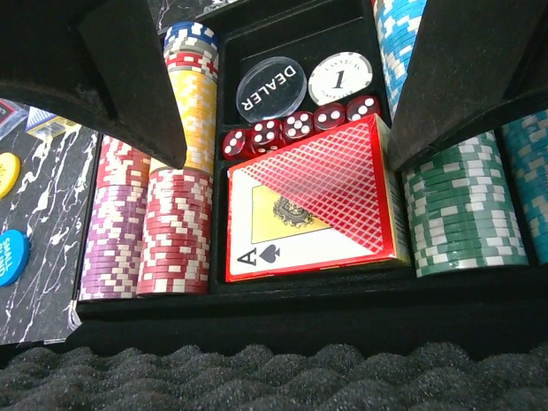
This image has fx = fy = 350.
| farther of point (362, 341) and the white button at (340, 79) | The white button at (340, 79) |
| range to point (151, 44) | 4.5 inches |
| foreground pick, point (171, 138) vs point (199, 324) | Point (171, 138) |
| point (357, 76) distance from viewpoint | 8.0 inches |
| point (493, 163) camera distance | 5.1 inches |
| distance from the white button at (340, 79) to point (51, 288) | 10.6 inches |
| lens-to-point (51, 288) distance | 11.0 inches |
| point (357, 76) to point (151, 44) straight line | 5.1 inches |
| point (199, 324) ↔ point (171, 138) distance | 3.5 inches |
